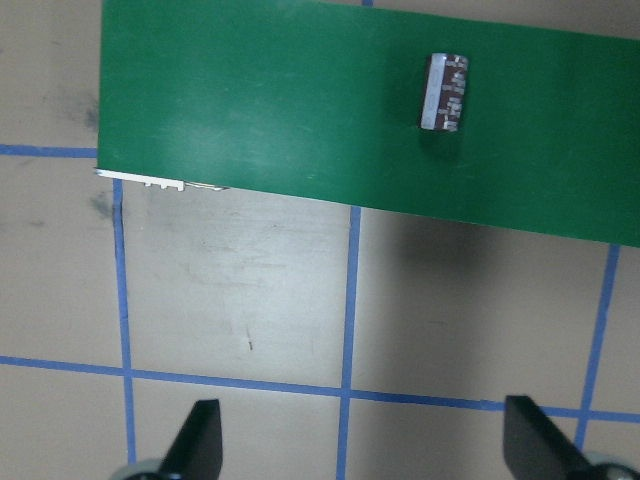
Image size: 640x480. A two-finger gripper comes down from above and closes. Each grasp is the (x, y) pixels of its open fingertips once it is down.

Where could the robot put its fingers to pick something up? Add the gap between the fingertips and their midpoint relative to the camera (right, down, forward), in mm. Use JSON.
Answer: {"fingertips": [[407, 90], [475, 97]], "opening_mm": 52, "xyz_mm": [89, -111, 353]}

